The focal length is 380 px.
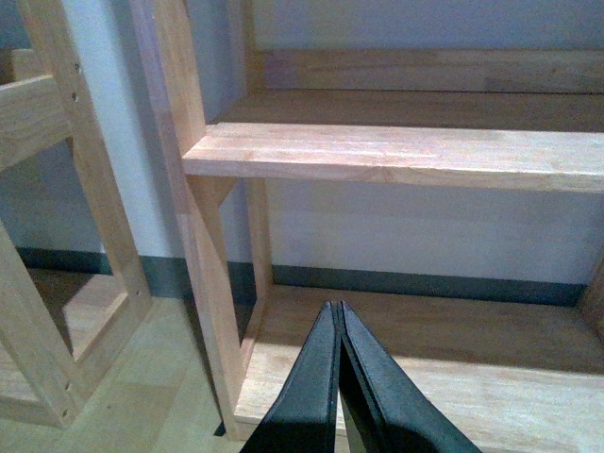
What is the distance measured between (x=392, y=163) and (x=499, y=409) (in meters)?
0.465

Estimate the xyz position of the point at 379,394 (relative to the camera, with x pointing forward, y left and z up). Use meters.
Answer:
(0.067, -0.014, -0.029)

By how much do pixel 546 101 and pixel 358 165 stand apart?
0.342m

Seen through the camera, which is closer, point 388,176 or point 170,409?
point 388,176

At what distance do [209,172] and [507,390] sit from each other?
56.6 cm

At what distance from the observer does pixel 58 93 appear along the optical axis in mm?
546

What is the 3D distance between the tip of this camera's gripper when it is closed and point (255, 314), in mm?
632

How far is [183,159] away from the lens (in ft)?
1.114

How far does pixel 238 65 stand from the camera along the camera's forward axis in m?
0.536

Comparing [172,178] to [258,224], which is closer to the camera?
[172,178]

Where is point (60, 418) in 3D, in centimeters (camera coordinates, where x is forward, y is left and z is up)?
(62.4, 40.5, -31.5)

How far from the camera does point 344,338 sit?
3.24 inches

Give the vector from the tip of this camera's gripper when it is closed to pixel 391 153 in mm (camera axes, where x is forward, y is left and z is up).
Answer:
(239, -72, 92)

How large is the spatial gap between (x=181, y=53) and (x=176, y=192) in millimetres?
123

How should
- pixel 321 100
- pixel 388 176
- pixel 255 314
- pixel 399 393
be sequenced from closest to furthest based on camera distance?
pixel 399 393 → pixel 388 176 → pixel 321 100 → pixel 255 314

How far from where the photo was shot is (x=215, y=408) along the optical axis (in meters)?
0.648

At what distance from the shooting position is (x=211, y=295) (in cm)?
43.0

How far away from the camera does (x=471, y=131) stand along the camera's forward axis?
1.279ft

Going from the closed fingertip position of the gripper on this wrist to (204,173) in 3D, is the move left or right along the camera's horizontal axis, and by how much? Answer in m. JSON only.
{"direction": "left", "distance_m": 0.097}

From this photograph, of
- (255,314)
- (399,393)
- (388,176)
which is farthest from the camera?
(255,314)

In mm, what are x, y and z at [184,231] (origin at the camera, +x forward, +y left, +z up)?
(378, 119, -1)

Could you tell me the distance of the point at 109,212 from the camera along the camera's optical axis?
684mm

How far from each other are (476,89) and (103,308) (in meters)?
0.785

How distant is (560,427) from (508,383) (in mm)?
82

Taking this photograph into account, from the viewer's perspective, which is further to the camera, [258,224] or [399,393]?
[258,224]

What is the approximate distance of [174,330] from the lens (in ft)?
2.543

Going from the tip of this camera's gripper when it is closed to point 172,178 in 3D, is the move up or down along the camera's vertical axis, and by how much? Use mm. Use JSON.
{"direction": "up", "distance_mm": 71}
